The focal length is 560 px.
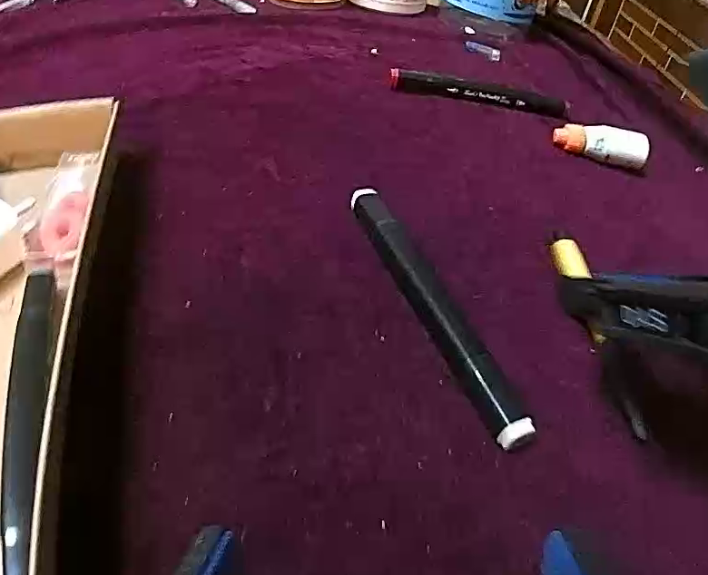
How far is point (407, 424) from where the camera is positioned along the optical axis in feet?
0.66

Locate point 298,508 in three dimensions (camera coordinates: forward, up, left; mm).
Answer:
(171, -71, 19)

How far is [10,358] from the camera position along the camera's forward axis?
7.52 inches

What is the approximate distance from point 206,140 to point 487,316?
0.628 feet

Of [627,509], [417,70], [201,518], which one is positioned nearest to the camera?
[201,518]

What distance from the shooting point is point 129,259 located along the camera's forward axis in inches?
9.40

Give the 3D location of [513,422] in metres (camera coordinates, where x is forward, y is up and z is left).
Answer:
(0.193, -0.048, -0.058)

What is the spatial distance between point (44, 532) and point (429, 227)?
225 millimetres

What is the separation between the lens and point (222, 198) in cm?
27.8

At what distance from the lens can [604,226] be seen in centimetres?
31.9

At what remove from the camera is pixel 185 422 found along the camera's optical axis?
0.19 meters

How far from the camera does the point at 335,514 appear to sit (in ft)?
0.56

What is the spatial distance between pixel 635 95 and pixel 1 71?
574 mm

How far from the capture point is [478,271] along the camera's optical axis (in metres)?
0.27

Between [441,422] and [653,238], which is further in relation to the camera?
[653,238]

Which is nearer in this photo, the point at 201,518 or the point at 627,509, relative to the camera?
the point at 201,518

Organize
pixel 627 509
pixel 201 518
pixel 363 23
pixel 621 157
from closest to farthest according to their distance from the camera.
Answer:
1. pixel 201 518
2. pixel 627 509
3. pixel 621 157
4. pixel 363 23

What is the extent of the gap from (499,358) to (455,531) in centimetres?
8.3

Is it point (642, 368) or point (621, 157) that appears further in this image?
point (621, 157)

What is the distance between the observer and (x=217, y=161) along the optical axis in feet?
0.99

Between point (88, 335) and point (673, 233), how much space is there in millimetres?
352

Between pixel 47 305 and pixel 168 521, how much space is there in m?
0.10

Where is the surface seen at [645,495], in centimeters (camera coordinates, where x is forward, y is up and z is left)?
(19.2, -8.1, -11.9)
